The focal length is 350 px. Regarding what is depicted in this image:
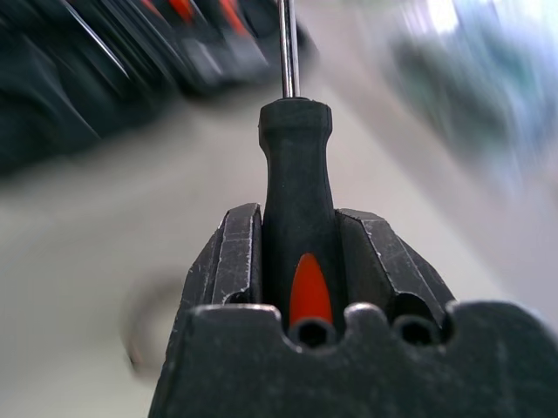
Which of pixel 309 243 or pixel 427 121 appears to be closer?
pixel 309 243

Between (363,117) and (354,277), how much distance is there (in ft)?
0.816

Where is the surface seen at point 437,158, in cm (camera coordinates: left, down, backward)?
(-14.5, -4.4, -30.3)

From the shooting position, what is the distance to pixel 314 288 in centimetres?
8.0

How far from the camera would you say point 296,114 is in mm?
107

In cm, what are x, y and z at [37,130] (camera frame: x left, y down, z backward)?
(13.6, -4.5, -19.4)

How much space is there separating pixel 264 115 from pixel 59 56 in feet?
0.646

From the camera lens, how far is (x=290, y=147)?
0.106 meters

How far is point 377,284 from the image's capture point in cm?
6.8

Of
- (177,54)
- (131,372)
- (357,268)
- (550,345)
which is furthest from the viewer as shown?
(177,54)

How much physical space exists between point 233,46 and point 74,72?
0.127m

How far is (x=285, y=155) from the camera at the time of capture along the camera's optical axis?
105mm

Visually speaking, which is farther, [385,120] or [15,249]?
[385,120]

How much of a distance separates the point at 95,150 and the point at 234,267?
0.564ft

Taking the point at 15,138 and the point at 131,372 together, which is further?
the point at 15,138

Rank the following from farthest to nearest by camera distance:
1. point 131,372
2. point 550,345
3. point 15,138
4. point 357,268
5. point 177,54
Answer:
point 177,54
point 15,138
point 131,372
point 357,268
point 550,345

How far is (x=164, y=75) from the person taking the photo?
24.8 centimetres

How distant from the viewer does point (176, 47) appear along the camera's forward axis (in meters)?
0.265

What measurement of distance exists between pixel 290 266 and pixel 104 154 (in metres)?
0.162

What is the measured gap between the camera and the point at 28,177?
0.183m

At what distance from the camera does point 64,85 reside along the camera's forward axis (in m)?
0.217

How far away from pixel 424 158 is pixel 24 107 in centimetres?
29.8

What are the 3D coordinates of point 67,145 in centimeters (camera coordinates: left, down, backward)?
(11.9, -3.6, -19.7)
